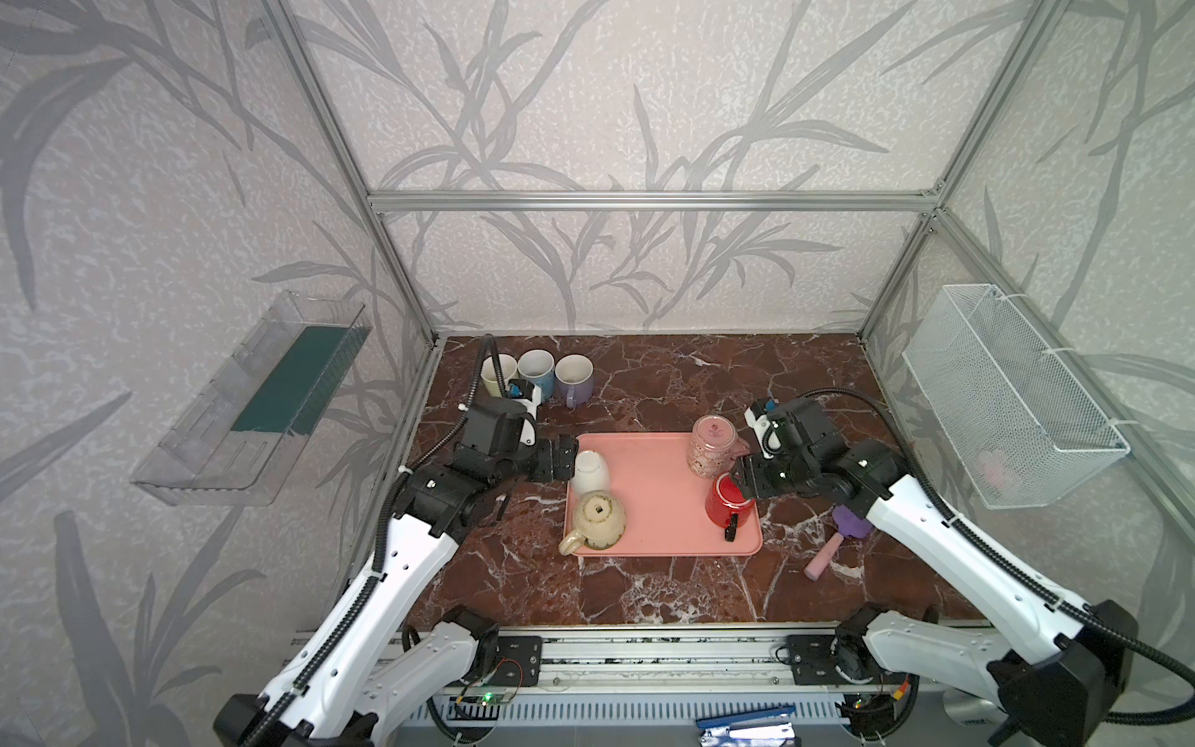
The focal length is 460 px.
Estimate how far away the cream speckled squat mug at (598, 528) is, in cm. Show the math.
Actual size ≈ 9.4 cm
Endpoints: (573, 519), (622, 536)
Apparent size = √((622 − 573)² + (536 − 519)²) = 52 px
Distance from the camera = focal length × actual size / apparent size = 460 × 9.4 / 52 = 83.2 cm
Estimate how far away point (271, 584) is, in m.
0.737
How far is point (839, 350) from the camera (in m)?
1.211
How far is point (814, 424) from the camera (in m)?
0.581
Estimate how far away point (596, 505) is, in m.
0.836
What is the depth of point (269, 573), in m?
0.733
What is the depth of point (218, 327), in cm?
64.3
